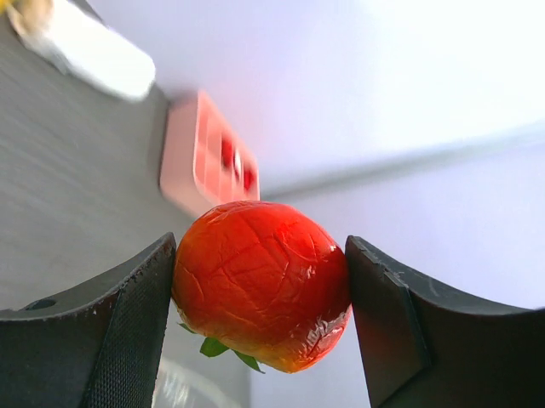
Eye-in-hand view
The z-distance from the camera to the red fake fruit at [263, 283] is 11.6 centimetres.
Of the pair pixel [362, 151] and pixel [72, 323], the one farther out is pixel [362, 151].
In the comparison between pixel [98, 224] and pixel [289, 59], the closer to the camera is pixel [98, 224].
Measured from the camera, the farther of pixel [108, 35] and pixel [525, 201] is pixel [525, 201].
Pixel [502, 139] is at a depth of 86.9 centimetres.
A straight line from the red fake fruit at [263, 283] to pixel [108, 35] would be 48.5 centimetres long.
